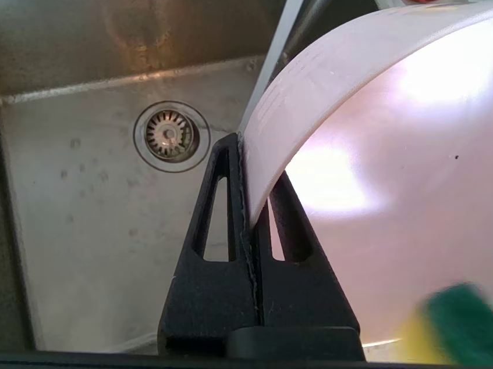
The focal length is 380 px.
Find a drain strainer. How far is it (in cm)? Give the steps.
Pixel: (172, 132)
Edges: (134, 136), (209, 136)
Span in the image = 209 − 134 = 75 px
True span ≈ 11.6 cm
Distance = focal length × true span / span in the image = 380 × 11.6 / 75 = 58.8 cm
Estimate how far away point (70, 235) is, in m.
0.510
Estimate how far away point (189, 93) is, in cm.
61.2
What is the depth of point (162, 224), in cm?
53.3
